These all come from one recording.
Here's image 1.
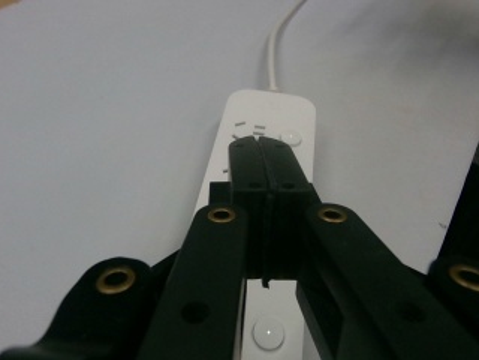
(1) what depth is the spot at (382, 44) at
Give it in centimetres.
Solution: 35.8
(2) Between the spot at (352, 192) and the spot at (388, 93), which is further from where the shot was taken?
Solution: spot at (388, 93)
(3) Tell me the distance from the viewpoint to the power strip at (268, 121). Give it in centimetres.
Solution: 23.9
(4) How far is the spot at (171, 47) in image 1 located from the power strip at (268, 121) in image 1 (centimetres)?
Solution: 17.5
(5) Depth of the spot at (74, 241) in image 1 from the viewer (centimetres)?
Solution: 21.3
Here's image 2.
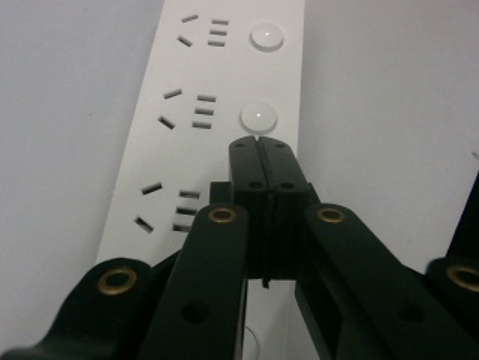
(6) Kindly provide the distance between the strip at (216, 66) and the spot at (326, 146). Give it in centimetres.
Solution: 6.7
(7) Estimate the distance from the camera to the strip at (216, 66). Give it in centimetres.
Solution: 14.4
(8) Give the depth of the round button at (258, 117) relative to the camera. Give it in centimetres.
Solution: 13.5
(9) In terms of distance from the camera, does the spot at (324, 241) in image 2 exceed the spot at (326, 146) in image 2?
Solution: no
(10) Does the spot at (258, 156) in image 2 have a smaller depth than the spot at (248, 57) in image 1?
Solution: yes
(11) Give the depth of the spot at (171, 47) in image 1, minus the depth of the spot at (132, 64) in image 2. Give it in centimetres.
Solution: 16.7
